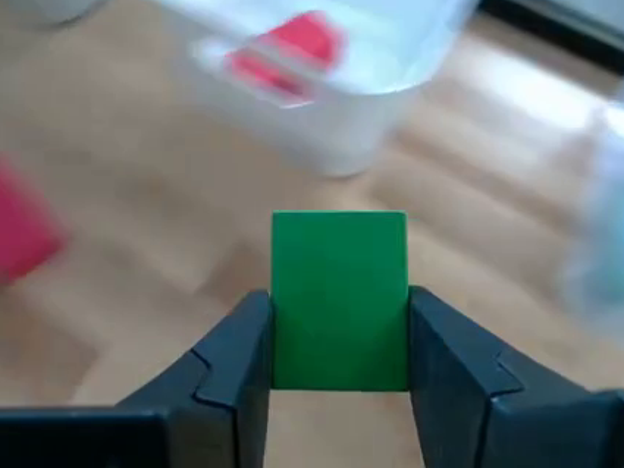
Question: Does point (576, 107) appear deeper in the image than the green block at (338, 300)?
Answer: Yes

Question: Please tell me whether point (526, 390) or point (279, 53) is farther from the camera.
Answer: point (279, 53)

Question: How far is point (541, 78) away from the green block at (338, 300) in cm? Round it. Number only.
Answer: 30

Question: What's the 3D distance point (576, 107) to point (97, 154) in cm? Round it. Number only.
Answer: 30

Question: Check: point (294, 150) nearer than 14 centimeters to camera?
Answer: No

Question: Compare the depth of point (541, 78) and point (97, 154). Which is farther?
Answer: point (541, 78)

